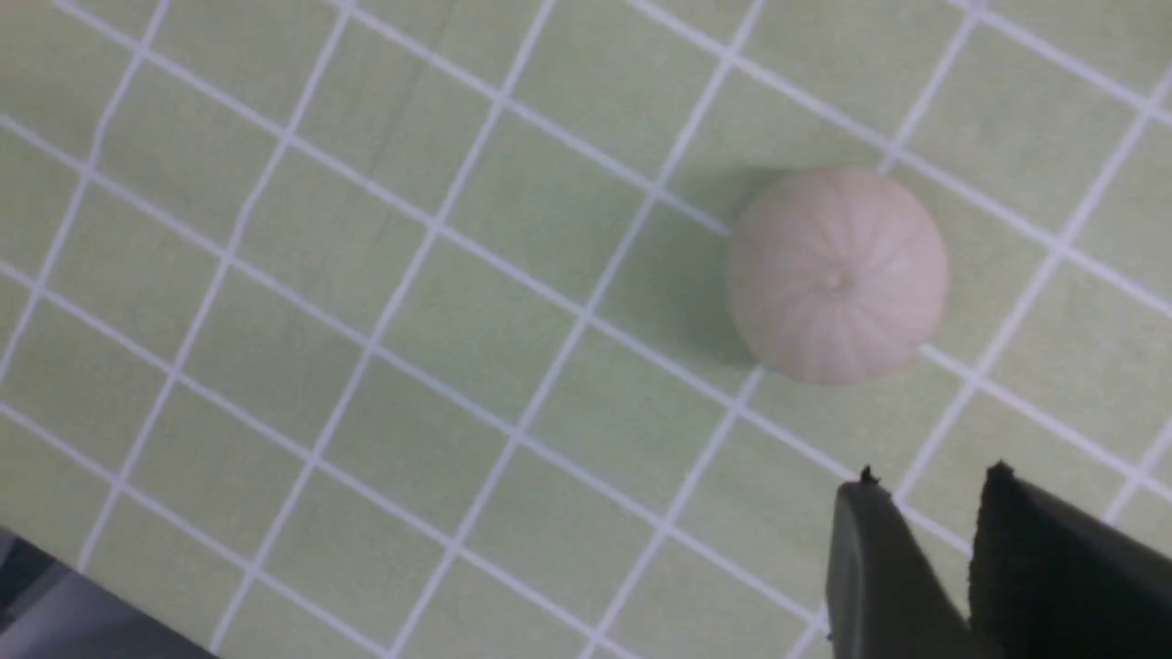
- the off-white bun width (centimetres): 5.2
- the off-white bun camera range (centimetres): 19.5
